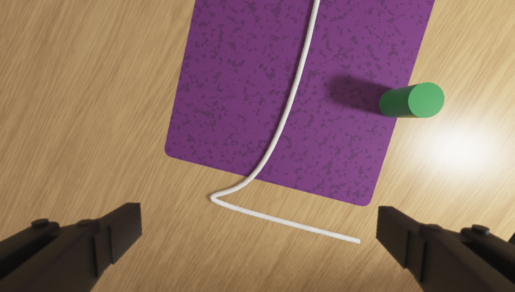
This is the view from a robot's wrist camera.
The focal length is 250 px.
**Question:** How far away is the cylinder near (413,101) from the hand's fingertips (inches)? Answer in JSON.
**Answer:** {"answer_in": 9.7}

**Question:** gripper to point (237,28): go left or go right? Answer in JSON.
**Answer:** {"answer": "left"}

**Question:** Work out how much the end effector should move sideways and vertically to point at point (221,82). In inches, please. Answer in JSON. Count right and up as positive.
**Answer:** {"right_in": -2.1, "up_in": 3.3}

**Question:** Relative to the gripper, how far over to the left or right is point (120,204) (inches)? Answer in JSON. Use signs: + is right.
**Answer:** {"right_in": -8.0}

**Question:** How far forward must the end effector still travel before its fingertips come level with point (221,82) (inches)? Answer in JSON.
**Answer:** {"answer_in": 9.8}

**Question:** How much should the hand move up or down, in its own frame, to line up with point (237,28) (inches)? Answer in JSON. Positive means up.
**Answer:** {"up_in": 6.1}

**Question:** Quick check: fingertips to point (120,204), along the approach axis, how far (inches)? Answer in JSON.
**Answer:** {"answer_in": 9.8}

